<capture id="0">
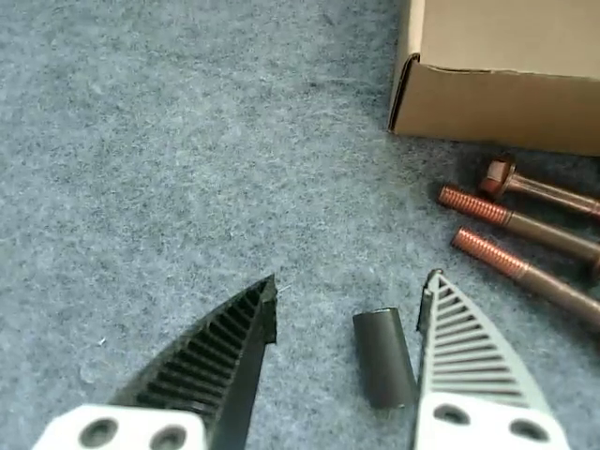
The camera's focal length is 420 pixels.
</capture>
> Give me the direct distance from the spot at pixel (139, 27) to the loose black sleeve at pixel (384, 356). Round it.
Looks like 21 centimetres.
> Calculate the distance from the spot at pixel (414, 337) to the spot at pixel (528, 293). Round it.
My estimate is 5 centimetres.
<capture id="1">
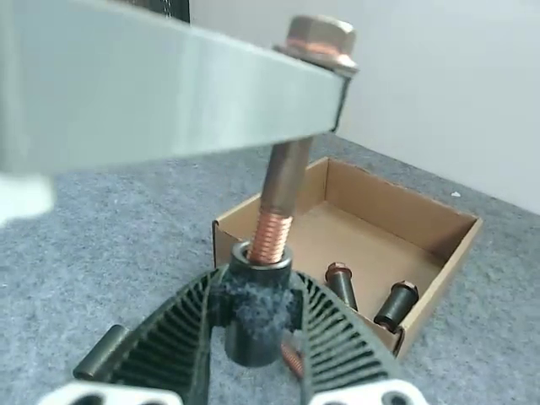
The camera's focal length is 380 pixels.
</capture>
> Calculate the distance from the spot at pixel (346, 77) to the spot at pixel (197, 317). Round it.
Roughly 7 centimetres.
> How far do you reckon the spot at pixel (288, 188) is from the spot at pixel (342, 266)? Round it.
approx 21 centimetres
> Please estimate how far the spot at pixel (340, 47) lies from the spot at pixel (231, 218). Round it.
Somewhere around 21 centimetres.
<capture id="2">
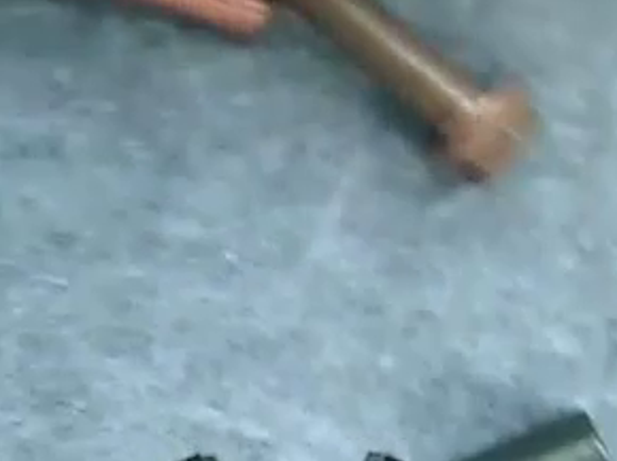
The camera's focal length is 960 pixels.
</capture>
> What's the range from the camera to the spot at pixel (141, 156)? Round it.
Looks like 17 centimetres.
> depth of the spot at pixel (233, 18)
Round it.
It's roughly 16 centimetres from the lens.
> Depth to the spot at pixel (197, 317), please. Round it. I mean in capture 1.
Somewhere near 10 centimetres.
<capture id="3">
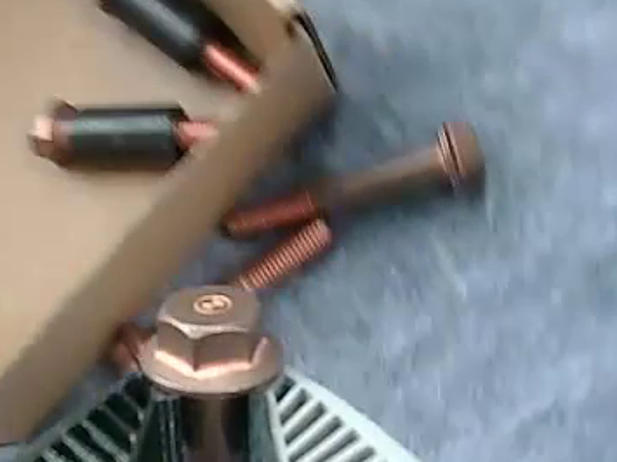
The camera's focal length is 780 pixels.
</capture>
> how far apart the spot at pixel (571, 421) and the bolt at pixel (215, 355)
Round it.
Around 13 centimetres.
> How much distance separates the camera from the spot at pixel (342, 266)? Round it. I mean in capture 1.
Close to 29 centimetres.
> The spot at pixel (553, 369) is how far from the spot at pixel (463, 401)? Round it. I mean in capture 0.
Looks like 11 centimetres.
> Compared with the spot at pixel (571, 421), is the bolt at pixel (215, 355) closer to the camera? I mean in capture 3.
Yes.
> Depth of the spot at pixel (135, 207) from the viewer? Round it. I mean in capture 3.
Roughly 25 centimetres from the viewpoint.
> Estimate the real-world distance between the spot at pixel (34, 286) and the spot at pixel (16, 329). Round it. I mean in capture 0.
2 centimetres
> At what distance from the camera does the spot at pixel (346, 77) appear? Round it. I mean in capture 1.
Approximately 9 centimetres.
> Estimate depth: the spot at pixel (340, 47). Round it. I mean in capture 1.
9 centimetres or so.
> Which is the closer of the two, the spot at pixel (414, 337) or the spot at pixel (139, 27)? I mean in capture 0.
The spot at pixel (414, 337) sits closer.
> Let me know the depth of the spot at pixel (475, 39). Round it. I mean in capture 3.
The depth is 23 centimetres.
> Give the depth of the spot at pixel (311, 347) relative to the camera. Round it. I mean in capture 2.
The spot at pixel (311, 347) sits about 18 centimetres away.
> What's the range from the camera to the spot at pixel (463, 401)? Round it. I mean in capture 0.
It's about 8 centimetres away.
